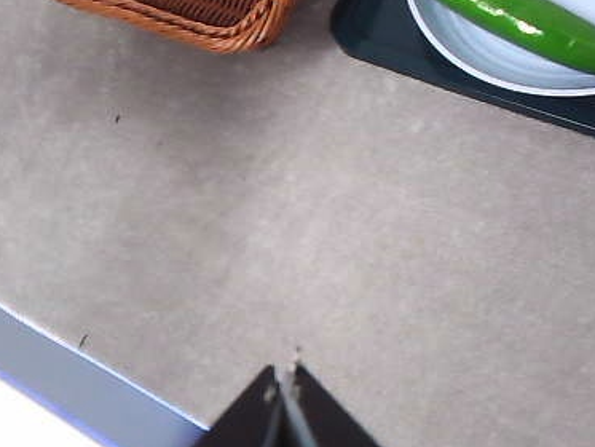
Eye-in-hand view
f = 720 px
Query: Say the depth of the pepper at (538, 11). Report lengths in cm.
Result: approximately 39.5 cm
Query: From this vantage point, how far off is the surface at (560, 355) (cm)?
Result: approximately 36.3 cm
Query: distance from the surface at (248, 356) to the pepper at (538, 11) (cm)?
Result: approximately 25.0 cm
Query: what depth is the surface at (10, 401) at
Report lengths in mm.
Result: approximately 466 mm
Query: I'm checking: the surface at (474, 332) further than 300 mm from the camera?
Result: yes
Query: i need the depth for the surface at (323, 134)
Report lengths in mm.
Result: approximately 447 mm
